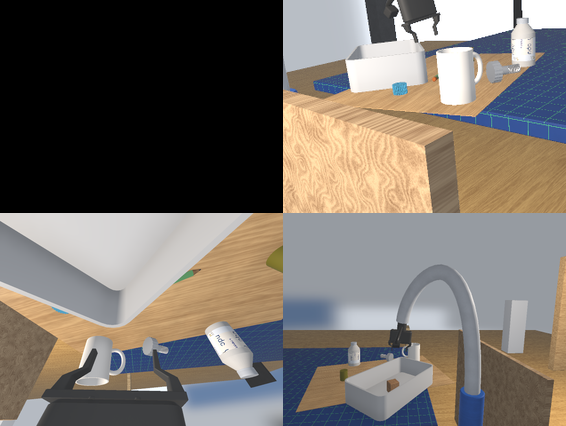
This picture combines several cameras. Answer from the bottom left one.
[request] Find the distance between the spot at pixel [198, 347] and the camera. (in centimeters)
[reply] 37.6 centimeters
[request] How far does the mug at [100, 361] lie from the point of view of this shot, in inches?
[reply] 9.3 inches
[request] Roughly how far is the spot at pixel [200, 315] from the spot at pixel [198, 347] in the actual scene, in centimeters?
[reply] 17.7 centimeters
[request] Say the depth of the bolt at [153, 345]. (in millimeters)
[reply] 267 millimeters
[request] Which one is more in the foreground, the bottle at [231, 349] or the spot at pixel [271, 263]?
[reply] the spot at pixel [271, 263]
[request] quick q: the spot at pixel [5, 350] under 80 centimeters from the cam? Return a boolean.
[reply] true
